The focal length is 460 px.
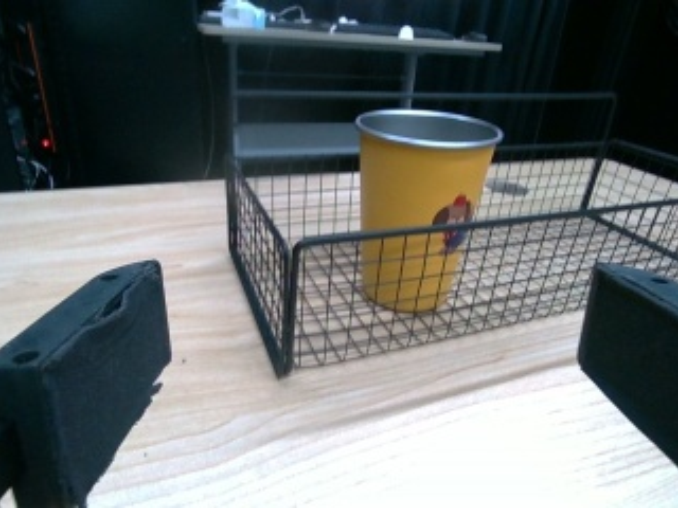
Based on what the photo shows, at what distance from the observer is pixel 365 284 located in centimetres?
31.1

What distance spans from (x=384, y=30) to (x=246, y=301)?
1488 millimetres

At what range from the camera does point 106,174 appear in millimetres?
1614

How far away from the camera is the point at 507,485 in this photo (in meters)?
0.20

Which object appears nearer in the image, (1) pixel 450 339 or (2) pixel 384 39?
(1) pixel 450 339

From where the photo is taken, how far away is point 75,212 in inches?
15.74

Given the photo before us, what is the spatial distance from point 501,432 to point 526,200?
351mm

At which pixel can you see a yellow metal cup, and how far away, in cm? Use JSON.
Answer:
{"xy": [422, 212], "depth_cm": 25.9}

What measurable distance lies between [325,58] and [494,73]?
81.6cm

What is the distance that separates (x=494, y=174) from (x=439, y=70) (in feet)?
5.74

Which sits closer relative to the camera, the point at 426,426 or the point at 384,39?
the point at 426,426

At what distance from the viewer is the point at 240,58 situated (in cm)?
175.2

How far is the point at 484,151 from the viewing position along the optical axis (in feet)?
0.82

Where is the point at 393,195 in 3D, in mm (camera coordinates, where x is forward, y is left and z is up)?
(258, -30, 32)

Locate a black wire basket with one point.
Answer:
[513,227]

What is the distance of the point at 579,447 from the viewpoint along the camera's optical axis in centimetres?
21.7

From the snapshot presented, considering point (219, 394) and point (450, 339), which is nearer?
point (219, 394)

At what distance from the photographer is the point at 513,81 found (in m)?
2.16

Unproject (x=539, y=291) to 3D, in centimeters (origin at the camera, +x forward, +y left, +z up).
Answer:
(33.7, -14.5, -2.7)
